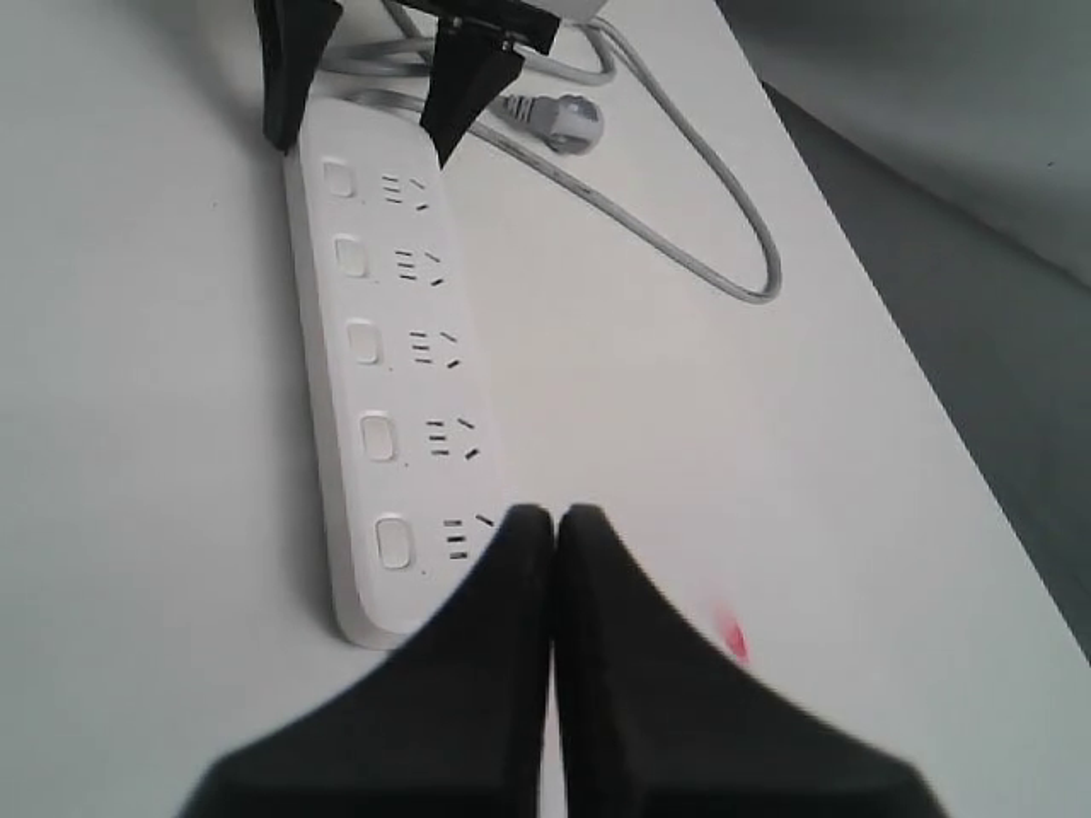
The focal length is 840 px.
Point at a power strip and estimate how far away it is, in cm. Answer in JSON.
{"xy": [415, 503], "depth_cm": 31.6}
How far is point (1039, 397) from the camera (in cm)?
81.9
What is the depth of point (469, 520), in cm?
32.6
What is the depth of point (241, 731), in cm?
27.3
